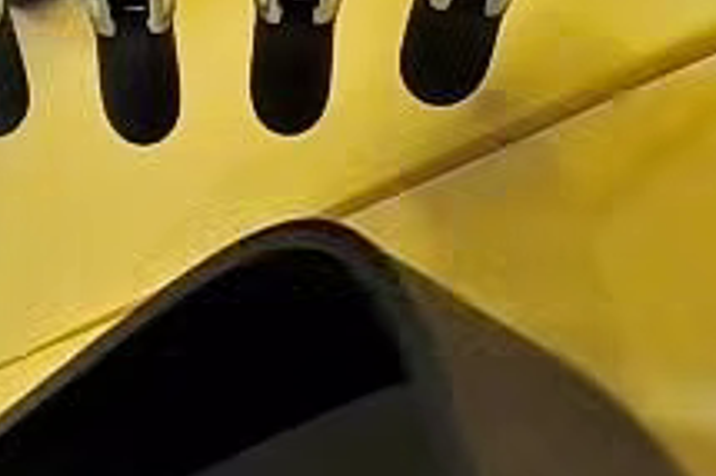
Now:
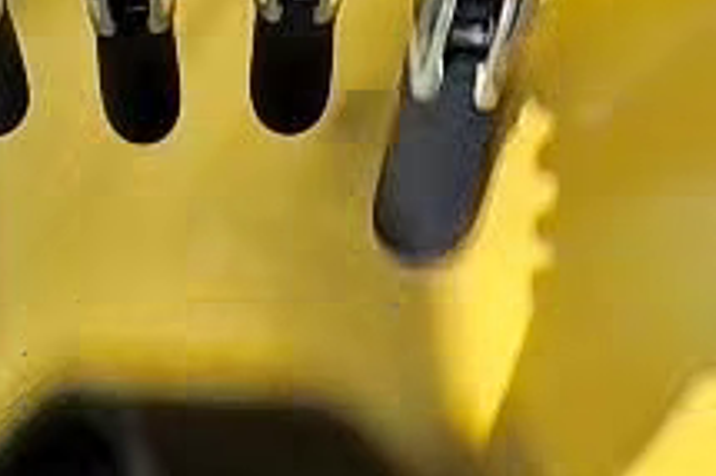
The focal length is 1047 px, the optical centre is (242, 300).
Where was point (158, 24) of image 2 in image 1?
on the gripper
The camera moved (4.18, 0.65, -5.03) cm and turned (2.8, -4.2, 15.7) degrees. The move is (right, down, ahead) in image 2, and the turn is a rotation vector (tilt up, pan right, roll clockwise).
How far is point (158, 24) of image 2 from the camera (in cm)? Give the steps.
Match in image 1: it moves with the camera, so can't triangulate
Estimated depth ≈ 16.0 cm
